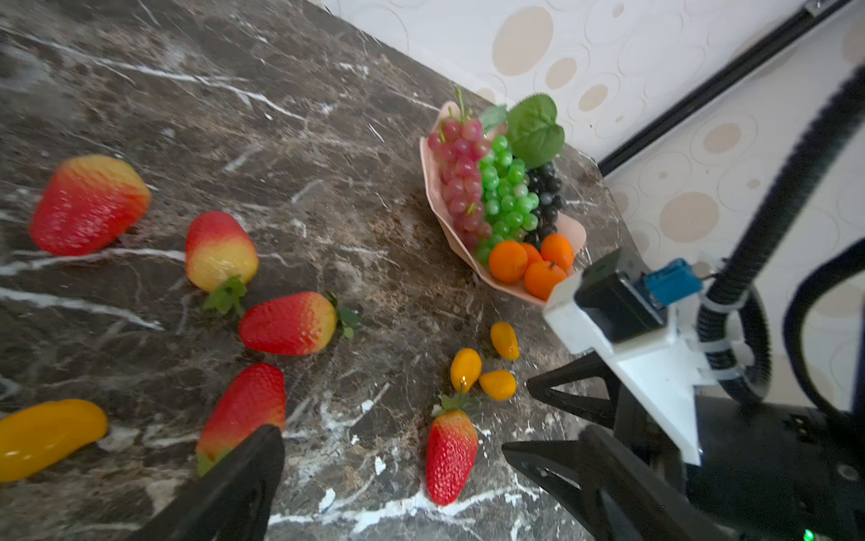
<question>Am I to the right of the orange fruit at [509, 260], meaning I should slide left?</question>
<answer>no</answer>
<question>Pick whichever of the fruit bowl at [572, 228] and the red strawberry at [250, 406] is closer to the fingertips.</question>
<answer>red strawberry</answer>
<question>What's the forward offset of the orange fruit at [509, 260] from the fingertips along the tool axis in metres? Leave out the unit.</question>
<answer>0.229</answer>
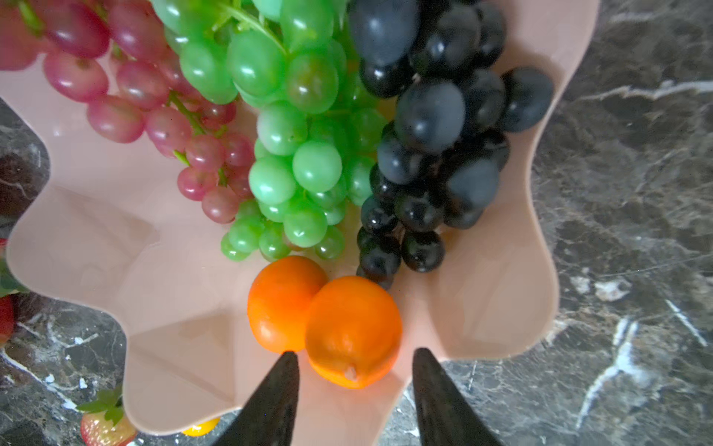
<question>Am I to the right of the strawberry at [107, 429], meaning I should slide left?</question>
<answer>yes</answer>
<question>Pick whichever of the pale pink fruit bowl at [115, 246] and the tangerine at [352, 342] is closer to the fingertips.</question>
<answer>tangerine</answer>
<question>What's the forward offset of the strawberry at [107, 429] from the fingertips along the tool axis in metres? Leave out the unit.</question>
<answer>0.040</answer>
